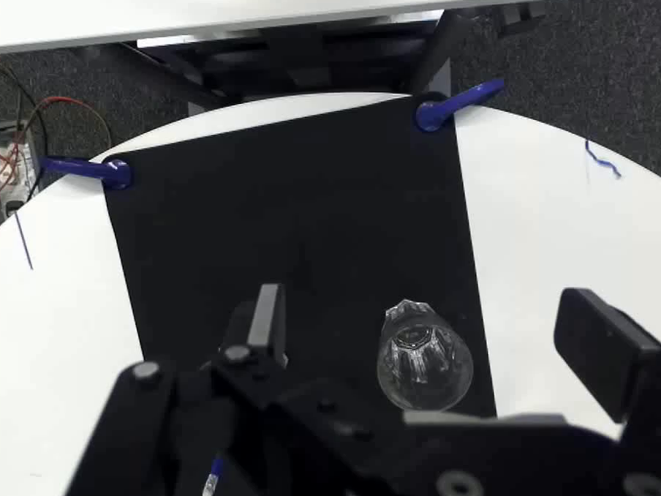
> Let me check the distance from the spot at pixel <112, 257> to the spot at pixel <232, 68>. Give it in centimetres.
72.8 centimetres
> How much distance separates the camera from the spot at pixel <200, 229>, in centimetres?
53.0 centimetres
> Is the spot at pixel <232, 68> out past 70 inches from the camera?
nope
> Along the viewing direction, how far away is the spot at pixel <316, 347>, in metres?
0.540 metres
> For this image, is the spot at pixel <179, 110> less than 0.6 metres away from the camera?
nope
